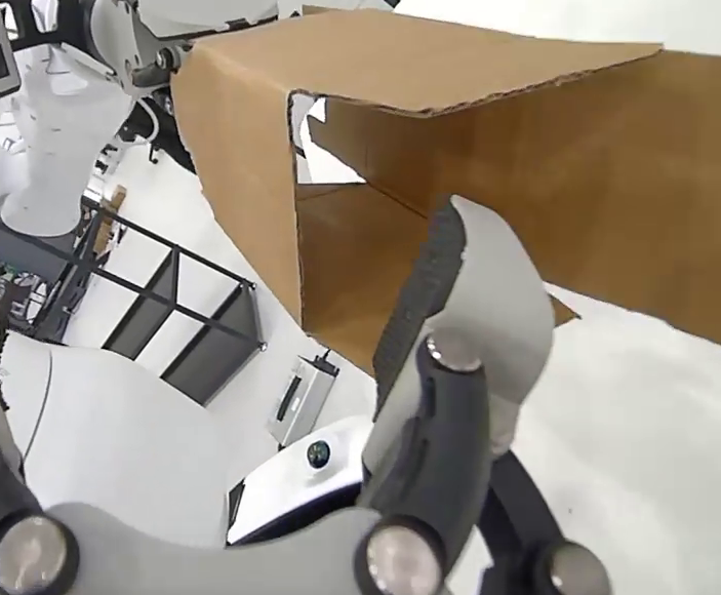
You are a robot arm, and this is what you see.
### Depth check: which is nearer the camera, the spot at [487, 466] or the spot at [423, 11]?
The spot at [487, 466]

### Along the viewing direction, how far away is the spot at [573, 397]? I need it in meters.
Approximately 0.304 m

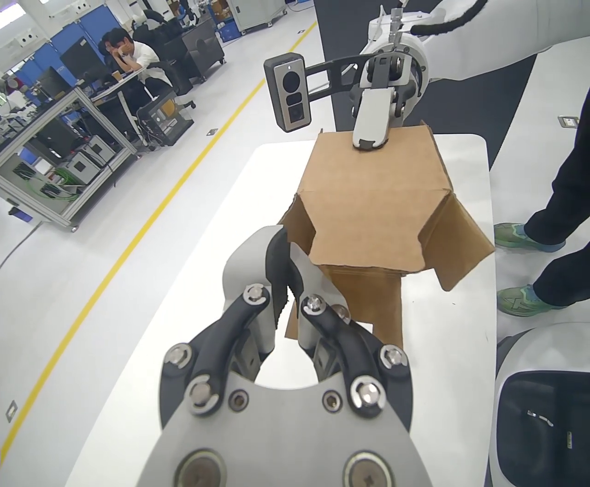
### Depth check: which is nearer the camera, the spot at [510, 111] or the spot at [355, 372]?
The spot at [355, 372]

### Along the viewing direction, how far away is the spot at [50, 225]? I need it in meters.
Approximately 2.486 m

